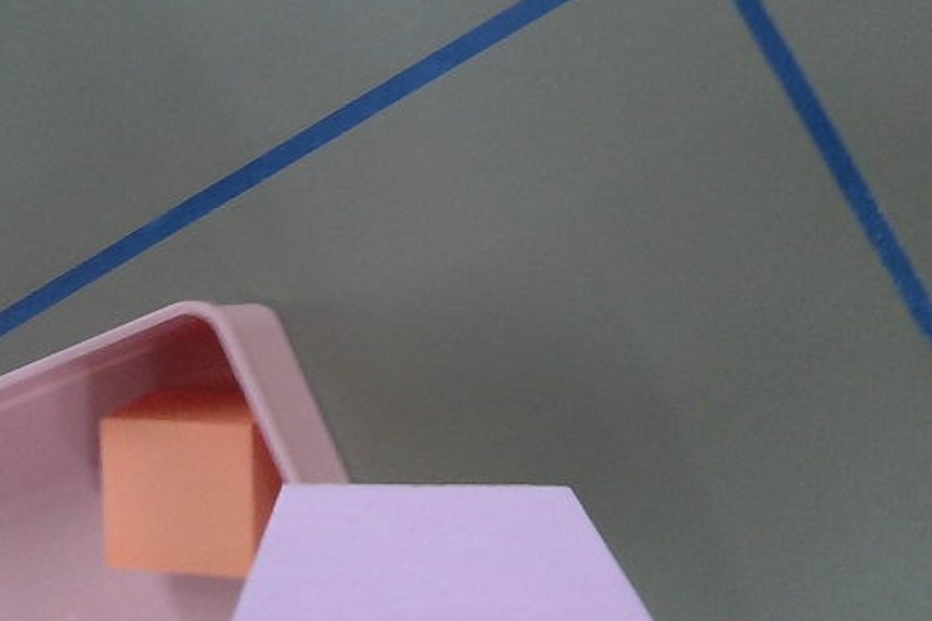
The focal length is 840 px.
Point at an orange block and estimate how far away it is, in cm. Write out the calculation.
Pixel: (190, 475)
Opposite edges: (190, 389), (190, 572)
Apparent size = 572 − 389 = 183 px
Actual size ≈ 7.7 cm
Depth = focal length × actual size / apparent size = 840 × 7.7 / 183 = 35.3 cm
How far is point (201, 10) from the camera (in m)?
0.38
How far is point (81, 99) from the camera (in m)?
0.39
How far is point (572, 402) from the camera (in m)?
0.37
